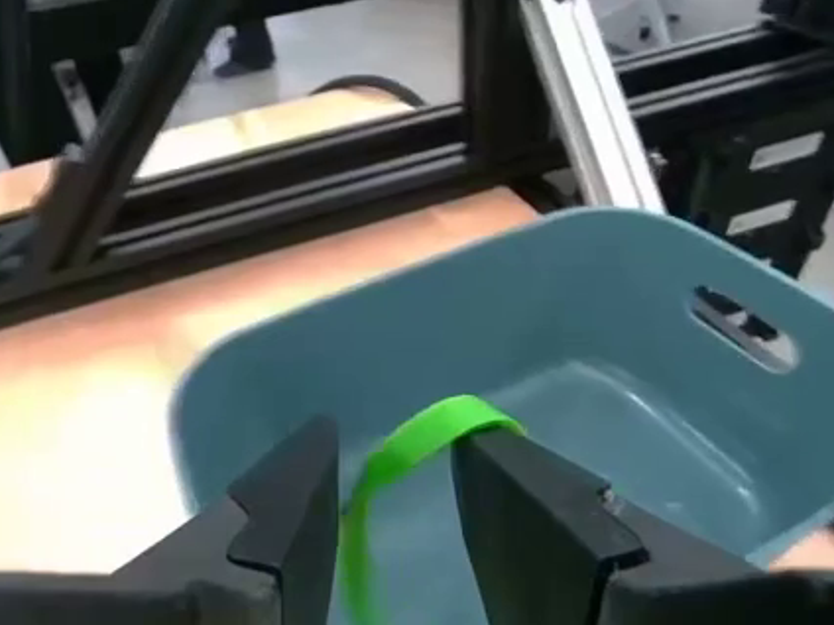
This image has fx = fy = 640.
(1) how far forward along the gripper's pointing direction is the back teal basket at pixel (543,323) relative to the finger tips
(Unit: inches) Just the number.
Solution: 3.9
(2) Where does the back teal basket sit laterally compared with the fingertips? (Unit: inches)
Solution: right 2.2
